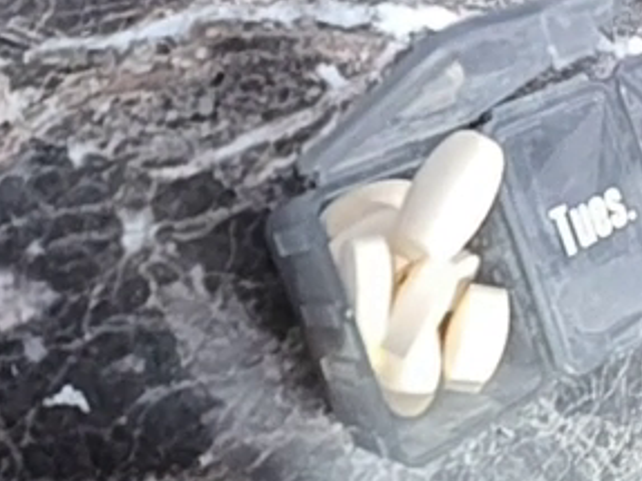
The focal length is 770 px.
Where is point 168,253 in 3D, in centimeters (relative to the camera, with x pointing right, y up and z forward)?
(-2.1, -0.2, 10.7)

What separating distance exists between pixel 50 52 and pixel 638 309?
0.09m

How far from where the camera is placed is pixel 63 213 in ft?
0.33

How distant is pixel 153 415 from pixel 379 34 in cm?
7.0

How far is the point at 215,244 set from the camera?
110 millimetres

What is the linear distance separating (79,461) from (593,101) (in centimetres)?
9.0

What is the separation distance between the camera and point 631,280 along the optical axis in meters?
0.11

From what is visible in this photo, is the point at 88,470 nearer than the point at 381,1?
Yes

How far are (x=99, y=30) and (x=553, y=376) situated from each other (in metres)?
0.08

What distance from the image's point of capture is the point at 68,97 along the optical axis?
0.10m

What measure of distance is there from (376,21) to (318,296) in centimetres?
4.9

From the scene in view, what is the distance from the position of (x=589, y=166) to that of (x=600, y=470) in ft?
0.20

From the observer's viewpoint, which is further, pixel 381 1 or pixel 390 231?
pixel 381 1

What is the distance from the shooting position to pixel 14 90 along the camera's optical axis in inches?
3.95

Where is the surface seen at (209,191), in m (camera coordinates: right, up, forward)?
(-0.016, 0.007, 0.110)

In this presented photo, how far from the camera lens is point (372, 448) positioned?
0.356 ft

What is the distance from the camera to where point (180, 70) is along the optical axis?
0.11 meters

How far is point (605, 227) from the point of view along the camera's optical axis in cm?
10.8

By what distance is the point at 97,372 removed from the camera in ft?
0.33

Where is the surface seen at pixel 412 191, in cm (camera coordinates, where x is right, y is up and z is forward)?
(1.2, 0.6, 9.7)
